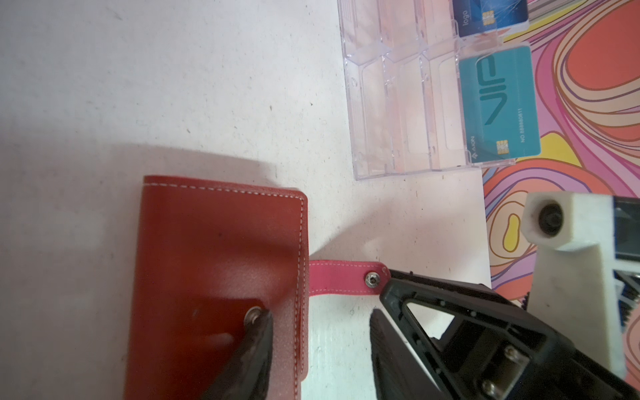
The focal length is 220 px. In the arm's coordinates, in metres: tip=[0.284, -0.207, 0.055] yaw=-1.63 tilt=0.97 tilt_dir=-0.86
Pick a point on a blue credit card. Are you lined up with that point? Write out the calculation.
Blue credit card: at (481, 15)
Where the gripper would land if lowered vertically: (298, 314)
Offset right in the picture: about 0.146 m
Offset up in the picture: about 0.209 m
Picture right, in the arm's axes = (cos(yaw), sin(yaw)) = (cos(-1.63), sin(-1.63)) = (-0.059, -0.998)
Picture up, in the arm's axes = (-sin(yaw), cos(yaw)) = (0.998, -0.059)
Move = offset right * picture right + offset up * picture up = 0.146 * (-0.059, -0.998) + 0.209 * (0.998, -0.059) = (0.200, -0.158) m
Target = tip + move = (0.284, -0.207) + (0.200, -0.158) = (0.484, -0.365) m
Distance to move = sqrt(0.200^2 + (-0.158)^2) = 0.255 m
Lined up (within 0.02 m)? 0.255 >= 0.02, so no
